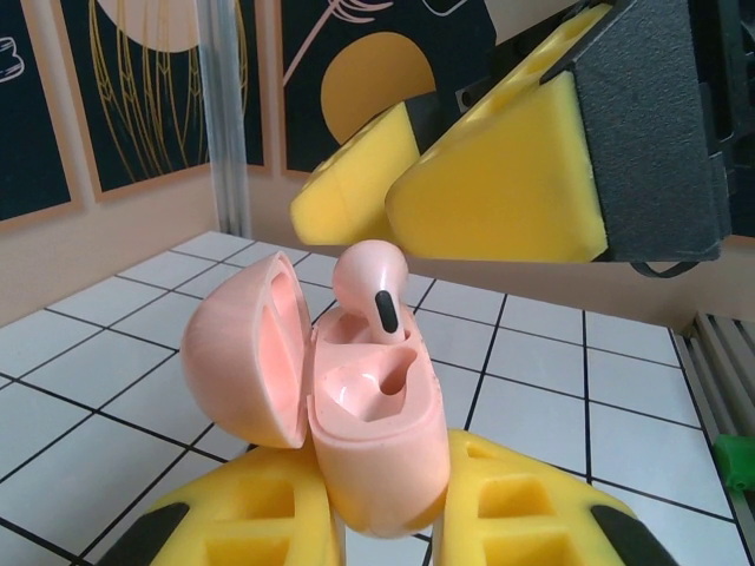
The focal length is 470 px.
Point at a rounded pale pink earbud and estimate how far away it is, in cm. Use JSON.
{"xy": [371, 274], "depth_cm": 8.1}
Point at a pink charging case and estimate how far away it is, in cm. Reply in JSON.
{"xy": [271, 376], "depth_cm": 7.0}
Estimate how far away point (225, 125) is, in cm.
74.8
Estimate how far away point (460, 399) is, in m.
0.439
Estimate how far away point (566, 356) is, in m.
0.511
